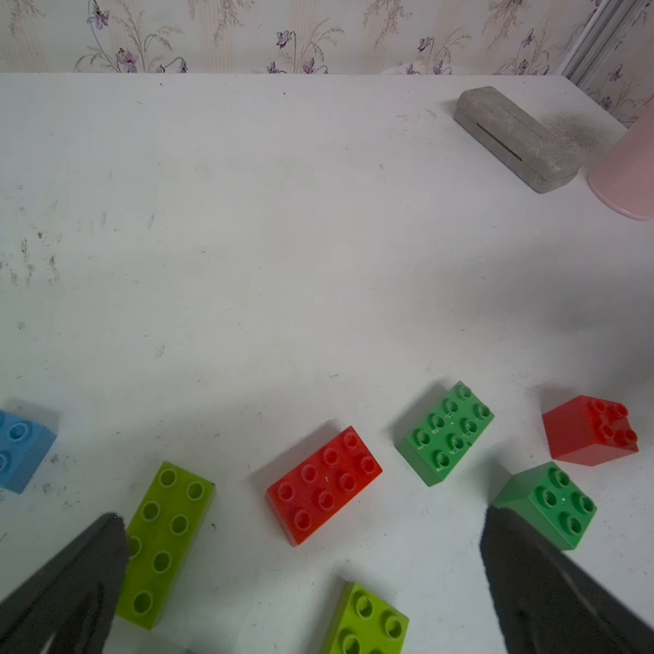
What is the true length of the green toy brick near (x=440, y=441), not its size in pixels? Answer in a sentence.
The object referred to as the green toy brick near (x=440, y=441) is roughly 6.4 centimeters long.
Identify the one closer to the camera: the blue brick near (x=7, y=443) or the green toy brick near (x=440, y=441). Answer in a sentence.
Comparing the blue brick near (x=7, y=443) with the green toy brick near (x=440, y=441), the nearer to the camera is the blue brick.
